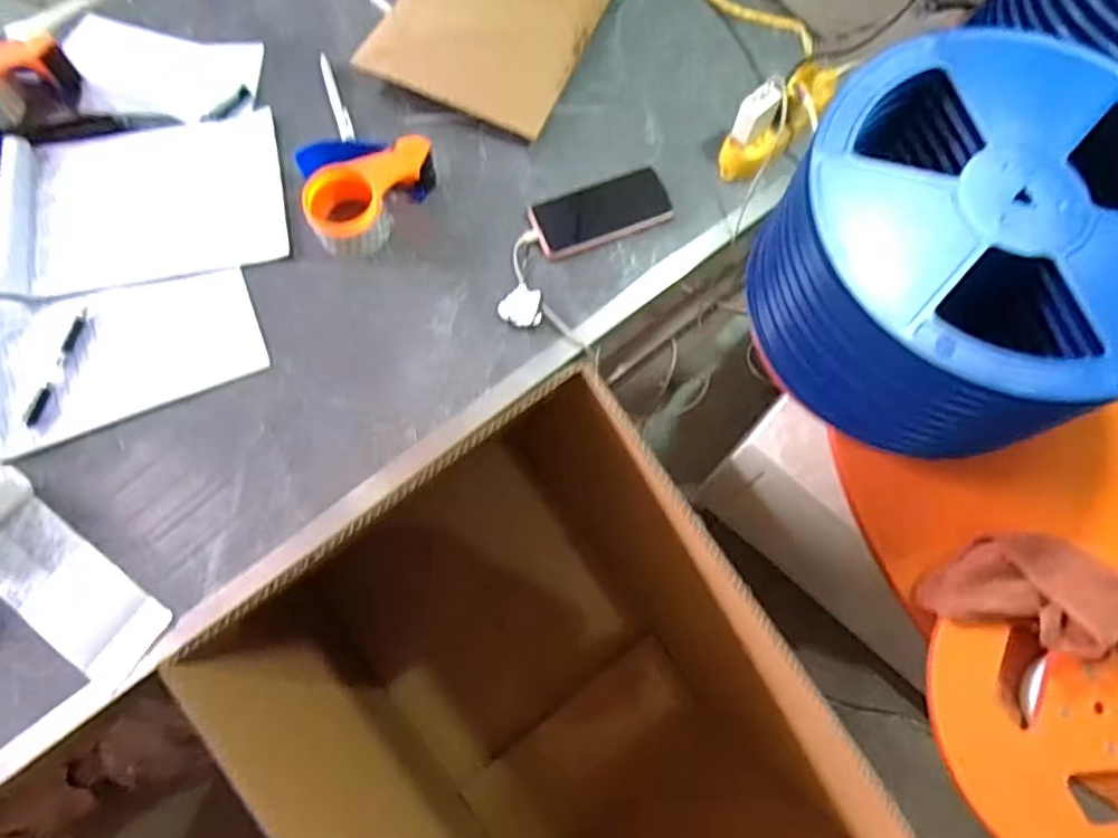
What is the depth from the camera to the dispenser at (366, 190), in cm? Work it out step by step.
Edges: (305, 220), (434, 169)
True span across the view ≈ 15.3 cm
Apparent span = √((434 - 305)² + (220 - 169)²) = 139 px
Focal length ≈ 680 px
Distance from the camera = focal length · true span / apparent span = 680 · 15.3 / 139 = 74.8 cm
